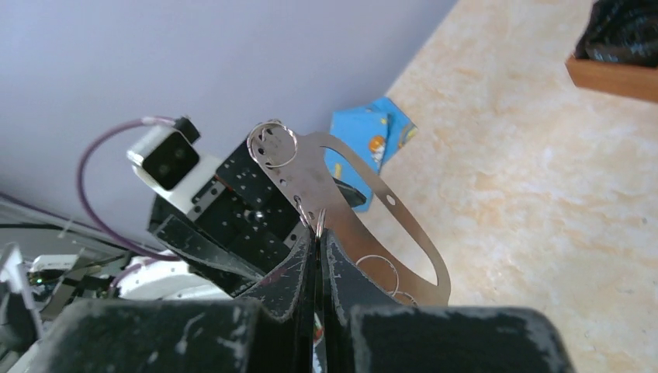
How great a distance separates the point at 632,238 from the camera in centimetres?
31.2

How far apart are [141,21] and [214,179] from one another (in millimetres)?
414

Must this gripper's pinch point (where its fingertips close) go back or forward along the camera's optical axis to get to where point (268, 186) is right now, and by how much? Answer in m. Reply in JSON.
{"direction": "forward", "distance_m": 0.141}

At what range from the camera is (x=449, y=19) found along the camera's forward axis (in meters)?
0.654

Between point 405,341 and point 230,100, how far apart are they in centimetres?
67.3

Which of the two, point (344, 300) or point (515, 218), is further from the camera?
point (515, 218)

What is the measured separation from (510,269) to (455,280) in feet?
0.222

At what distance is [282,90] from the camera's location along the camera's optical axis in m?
0.673

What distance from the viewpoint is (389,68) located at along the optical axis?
72.9 centimetres

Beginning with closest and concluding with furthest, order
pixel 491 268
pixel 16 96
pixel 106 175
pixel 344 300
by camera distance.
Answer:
1. pixel 344 300
2. pixel 491 268
3. pixel 16 96
4. pixel 106 175

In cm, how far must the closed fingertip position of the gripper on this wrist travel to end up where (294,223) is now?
15.0

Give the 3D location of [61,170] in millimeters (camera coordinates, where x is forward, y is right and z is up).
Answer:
(604, -487, 33)

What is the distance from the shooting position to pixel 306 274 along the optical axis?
0.304 feet

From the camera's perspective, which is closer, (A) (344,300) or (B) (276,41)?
(A) (344,300)

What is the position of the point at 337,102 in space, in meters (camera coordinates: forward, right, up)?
(0.726, 0.017, 0.187)

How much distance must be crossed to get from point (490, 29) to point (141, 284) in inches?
26.79

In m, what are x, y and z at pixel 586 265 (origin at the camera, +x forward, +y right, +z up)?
(0.328, 0.254, -0.076)

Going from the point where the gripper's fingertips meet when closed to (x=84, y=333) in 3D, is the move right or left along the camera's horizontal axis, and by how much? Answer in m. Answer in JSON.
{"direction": "left", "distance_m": 0.019}

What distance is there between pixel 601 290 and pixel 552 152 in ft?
0.540

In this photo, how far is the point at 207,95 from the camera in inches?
24.75

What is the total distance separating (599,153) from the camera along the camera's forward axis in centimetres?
36.2

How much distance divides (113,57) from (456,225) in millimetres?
599

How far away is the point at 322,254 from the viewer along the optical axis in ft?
0.366

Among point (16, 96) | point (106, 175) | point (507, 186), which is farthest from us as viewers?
point (106, 175)

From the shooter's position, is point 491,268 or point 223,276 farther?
point 491,268

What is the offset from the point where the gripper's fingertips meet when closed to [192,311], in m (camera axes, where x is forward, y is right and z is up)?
(-0.116, -0.009, 0.008)

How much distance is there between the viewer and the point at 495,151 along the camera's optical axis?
1.498ft
